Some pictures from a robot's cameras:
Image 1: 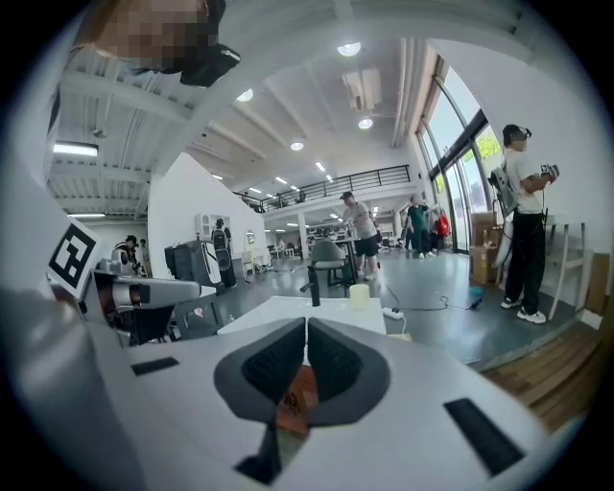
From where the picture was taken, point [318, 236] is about 6.92m away.
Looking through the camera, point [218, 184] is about 3.88m away.
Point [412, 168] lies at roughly 4.79m from the camera.
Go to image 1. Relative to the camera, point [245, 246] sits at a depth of 4.66m.
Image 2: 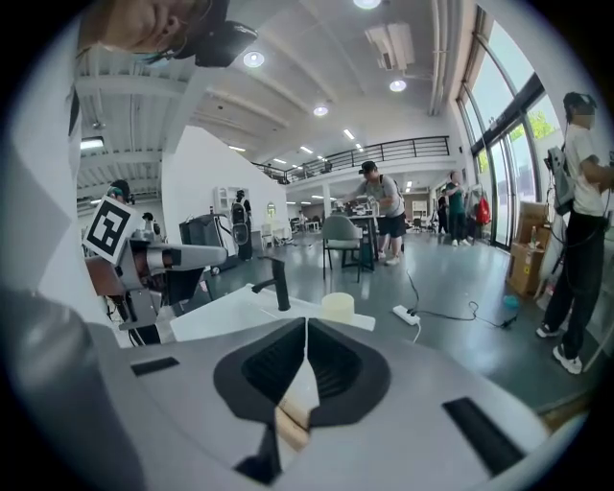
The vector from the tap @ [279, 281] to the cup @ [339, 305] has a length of 0.21m.
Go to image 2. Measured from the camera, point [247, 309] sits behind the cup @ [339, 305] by 0.17m.
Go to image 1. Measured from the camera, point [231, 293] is 2.64m away.
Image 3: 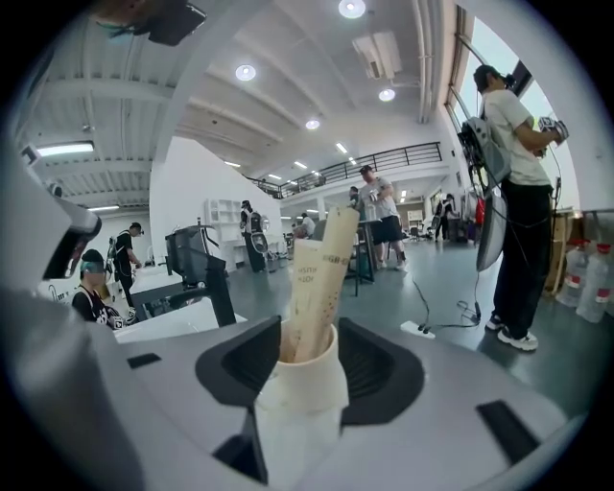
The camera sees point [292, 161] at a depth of 7.07m.
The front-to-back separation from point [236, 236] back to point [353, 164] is 1.98m.
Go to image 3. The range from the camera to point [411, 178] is 4.36m.
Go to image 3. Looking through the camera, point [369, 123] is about 4.74m away.
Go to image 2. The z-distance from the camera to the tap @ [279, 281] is 0.46m.
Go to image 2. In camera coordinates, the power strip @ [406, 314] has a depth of 0.95m.
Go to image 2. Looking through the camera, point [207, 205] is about 3.05m away.
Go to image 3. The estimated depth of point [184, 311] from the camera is 0.39m.
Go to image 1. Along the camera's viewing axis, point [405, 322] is 1.06m out.
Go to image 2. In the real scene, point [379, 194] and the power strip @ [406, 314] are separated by 1.58m, point to point.
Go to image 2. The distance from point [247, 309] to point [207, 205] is 3.62m.
